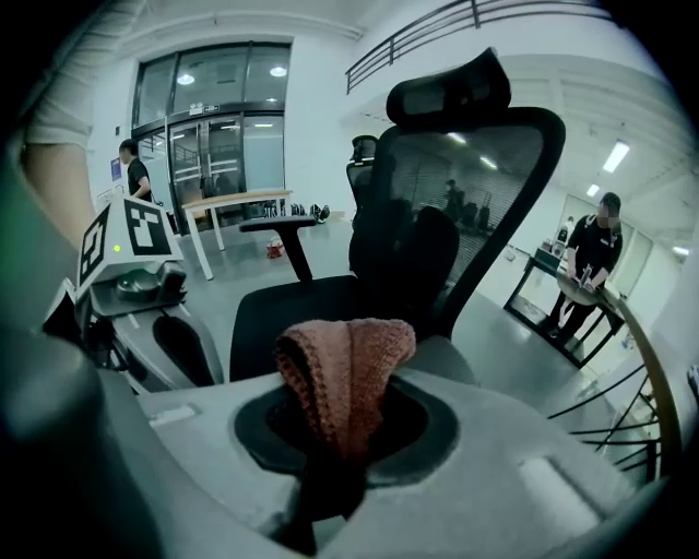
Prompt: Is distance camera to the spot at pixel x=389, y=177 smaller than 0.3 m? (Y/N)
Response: N

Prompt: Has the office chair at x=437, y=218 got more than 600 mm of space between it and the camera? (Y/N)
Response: N

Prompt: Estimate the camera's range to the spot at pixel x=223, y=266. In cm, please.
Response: ~159.4 cm

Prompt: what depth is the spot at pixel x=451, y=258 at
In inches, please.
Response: ~11.0 in

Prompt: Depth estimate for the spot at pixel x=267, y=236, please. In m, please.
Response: ~2.520 m

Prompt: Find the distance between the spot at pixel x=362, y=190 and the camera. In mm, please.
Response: ~1320 mm

